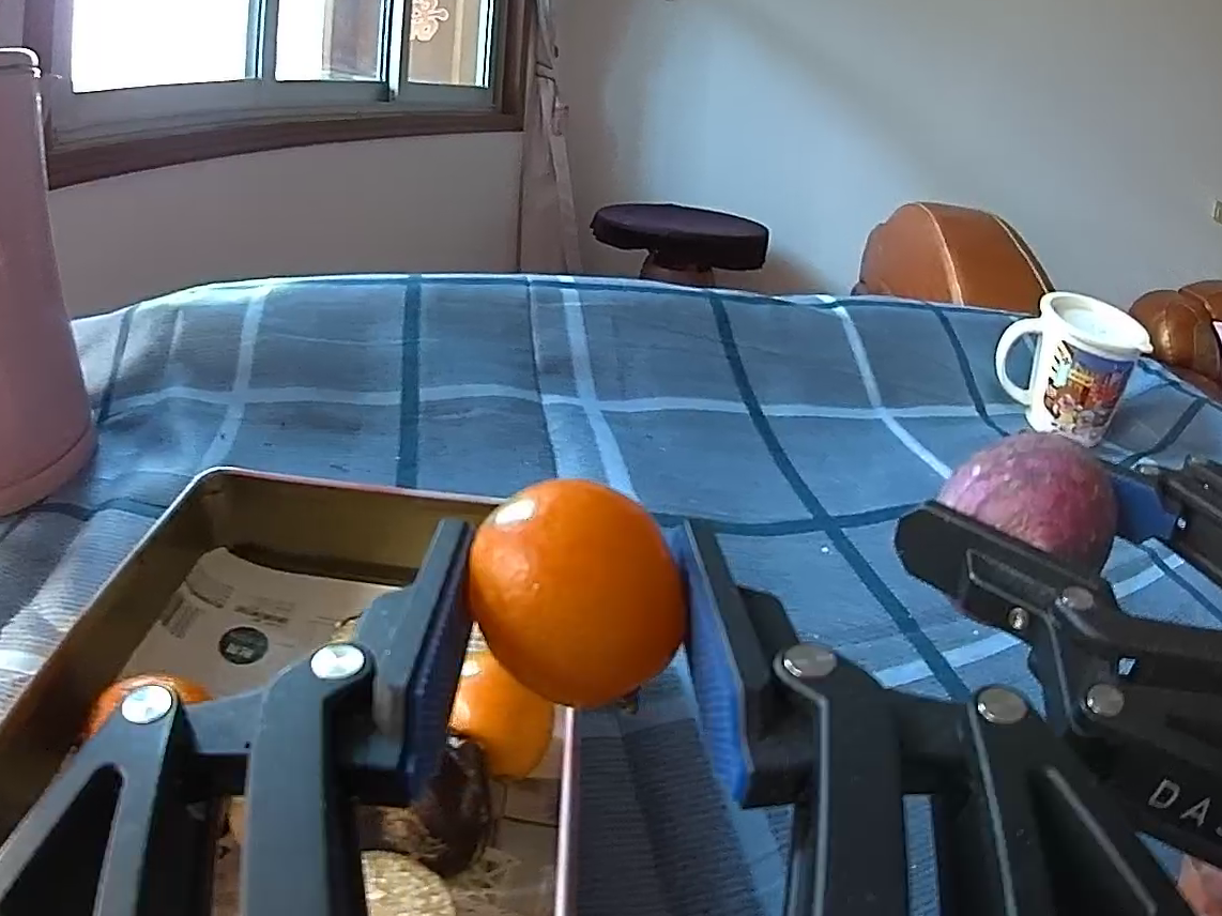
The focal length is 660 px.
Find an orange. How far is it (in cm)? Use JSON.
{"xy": [578, 602], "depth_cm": 9.4}
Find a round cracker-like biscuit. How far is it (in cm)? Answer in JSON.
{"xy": [411, 912], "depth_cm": 10.2}
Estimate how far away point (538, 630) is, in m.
0.093
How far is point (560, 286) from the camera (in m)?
0.437
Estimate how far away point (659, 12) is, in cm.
228.5
